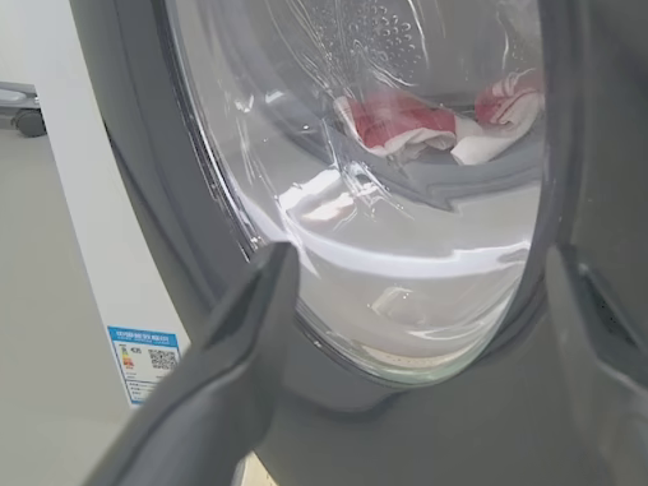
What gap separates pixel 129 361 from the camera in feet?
2.122

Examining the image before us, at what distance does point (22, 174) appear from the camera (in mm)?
1186

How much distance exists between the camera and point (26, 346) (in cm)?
83.0

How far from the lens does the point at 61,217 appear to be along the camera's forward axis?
3.501 feet

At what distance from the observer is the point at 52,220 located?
106.1 centimetres

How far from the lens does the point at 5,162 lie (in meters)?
1.229

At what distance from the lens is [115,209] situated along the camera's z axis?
54.1cm
